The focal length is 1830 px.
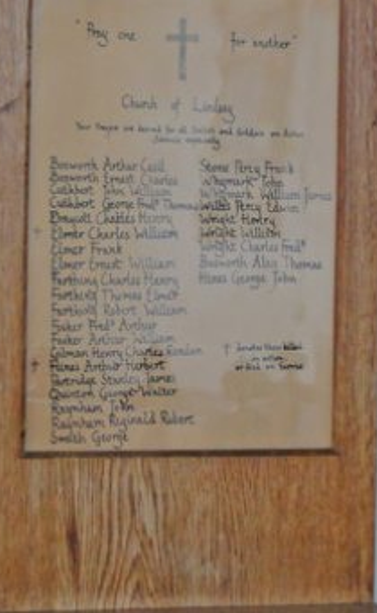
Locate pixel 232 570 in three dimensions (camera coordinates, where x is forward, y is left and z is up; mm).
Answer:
(2444, -58, -348)

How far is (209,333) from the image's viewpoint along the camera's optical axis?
96.0 inches

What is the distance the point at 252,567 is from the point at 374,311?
379 mm

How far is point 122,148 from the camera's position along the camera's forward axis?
2.39 metres

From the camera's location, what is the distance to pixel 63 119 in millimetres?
2367

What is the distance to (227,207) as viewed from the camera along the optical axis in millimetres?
2434

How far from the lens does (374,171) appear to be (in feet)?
8.15

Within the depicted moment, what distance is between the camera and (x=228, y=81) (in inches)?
95.5

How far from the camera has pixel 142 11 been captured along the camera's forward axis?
7.85ft

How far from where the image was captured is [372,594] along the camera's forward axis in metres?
2.49

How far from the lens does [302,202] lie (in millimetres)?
2461

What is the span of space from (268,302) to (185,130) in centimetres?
26

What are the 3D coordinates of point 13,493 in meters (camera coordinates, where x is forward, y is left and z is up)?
(2.37, 0.22, -0.24)

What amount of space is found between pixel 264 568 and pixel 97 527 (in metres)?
0.23

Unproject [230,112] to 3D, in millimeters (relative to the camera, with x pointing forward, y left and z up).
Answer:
(2429, -56, 258)

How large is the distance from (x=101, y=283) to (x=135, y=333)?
8 centimetres

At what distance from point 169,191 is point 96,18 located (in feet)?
0.81

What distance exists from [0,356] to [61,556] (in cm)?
27
